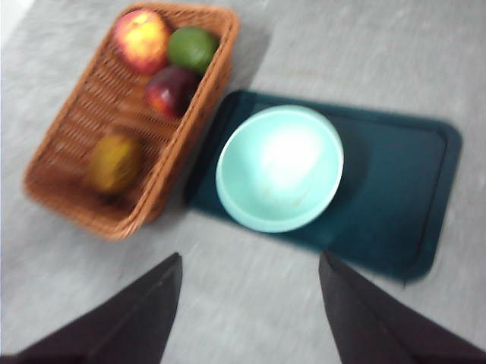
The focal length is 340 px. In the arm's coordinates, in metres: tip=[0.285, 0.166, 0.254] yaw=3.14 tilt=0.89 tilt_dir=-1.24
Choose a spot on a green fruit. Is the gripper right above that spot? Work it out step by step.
Green fruit: at (191, 47)
Where the gripper would land: (341, 315)
Offset right in the image ≈ -0.130 m
Offset up in the image ≈ 0.295 m
Image right, in the arm's axes = (cos(yaw), sin(yaw)) = (cos(3.14), sin(3.14)) = (-1.000, 0.002)
Image up, in the arm's axes = (-sin(yaw), cos(yaw)) = (-0.002, -1.000)
Move = offset right · image right + offset up · image up = -0.130 · (-1.000, 0.002) + 0.295 · (-0.002, -1.000) = (0.129, -0.295) m
Goal = tip + move = (0.285, 0.166) + (0.129, -0.295) = (0.414, -0.129) m
Distance to move = √(0.129² + (-0.295)²) = 0.322 m
Lined up (within 0.02 m)? 0.322 ≥ 0.02, so no
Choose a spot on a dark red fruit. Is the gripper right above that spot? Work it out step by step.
Dark red fruit: at (172, 90)
Where the gripper would land: (341, 315)
Offset right in the image ≈ -0.152 m
Offset up in the image ≈ 0.239 m
Image right, in the arm's axes = (cos(yaw), sin(yaw)) = (cos(3.14), sin(3.14)) = (-1.000, 0.002)
Image up, in the arm's axes = (-sin(yaw), cos(yaw)) = (-0.002, -1.000)
Move = offset right · image right + offset up · image up = -0.152 · (-1.000, 0.002) + 0.239 · (-0.002, -1.000) = (0.152, -0.239) m
Goal = tip + move = (0.285, 0.166) + (0.152, -0.239) = (0.437, -0.073) m
Distance to move = √(0.152² + (-0.239)²) = 0.283 m
Lined up (within 0.02 m)? 0.283 ≥ 0.02, so no
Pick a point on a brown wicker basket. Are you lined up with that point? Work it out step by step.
Brown wicker basket: at (69, 145)
Where the gripper would land: (341, 315)
Offset right in the image ≈ -0.316 m
Offset up in the image ≈ 0.209 m
Image right, in the arm's axes = (cos(yaw), sin(yaw)) = (cos(3.14), sin(3.14)) = (-1.000, 0.002)
Image up, in the arm's axes = (-sin(yaw), cos(yaw)) = (-0.002, -1.000)
Move = offset right · image right + offset up · image up = -0.316 · (-1.000, 0.002) + 0.209 · (-0.002, -1.000) = (0.316, -0.210) m
Goal = tip + move = (0.285, 0.166) + (0.316, -0.210) = (0.601, -0.044) m
Distance to move = √(0.316² + (-0.210)²) = 0.379 m
Lined up (within 0.02 m)? 0.379 ≥ 0.02, so no
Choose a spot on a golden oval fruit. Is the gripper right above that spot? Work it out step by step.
Golden oval fruit: at (115, 161)
Where the gripper would land: (341, 315)
Offset right in the image ≈ -0.225 m
Offset up in the image ≈ 0.164 m
Image right, in the arm's axes = (cos(yaw), sin(yaw)) = (cos(3.14), sin(3.14)) = (-1.000, 0.002)
Image up, in the arm's axes = (-sin(yaw), cos(yaw)) = (-0.002, -1.000)
Move = offset right · image right + offset up · image up = -0.225 · (-1.000, 0.002) + 0.164 · (-0.002, -1.000) = (0.225, -0.164) m
Goal = tip + move = (0.285, 0.166) + (0.225, -0.164) = (0.510, 0.002) m
Distance to move = √(0.225² + (-0.164)²) = 0.278 m
Lined up (within 0.02 m)? 0.278 ≥ 0.02, so no
